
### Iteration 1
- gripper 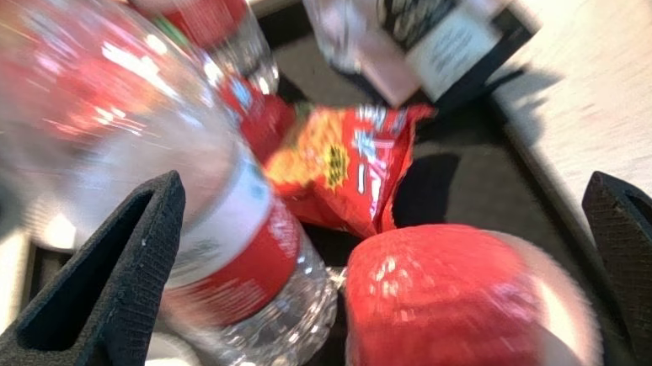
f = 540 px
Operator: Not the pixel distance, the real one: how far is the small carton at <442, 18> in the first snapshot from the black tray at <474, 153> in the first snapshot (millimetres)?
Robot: 82mm

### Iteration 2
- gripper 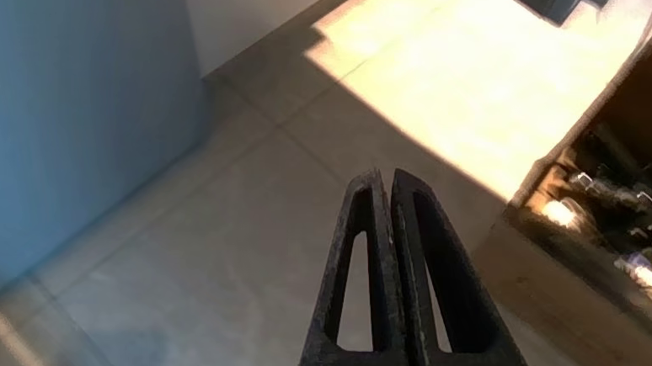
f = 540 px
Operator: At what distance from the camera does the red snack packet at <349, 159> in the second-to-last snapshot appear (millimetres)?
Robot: 277mm
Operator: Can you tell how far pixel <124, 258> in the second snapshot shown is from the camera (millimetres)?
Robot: 1177mm
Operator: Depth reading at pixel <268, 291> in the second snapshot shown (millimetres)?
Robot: 1184mm
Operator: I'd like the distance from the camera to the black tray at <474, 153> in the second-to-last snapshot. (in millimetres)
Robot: 310mm
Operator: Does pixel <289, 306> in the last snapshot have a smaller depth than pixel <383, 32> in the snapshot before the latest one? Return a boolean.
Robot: false
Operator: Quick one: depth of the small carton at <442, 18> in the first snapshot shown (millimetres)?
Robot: 320mm
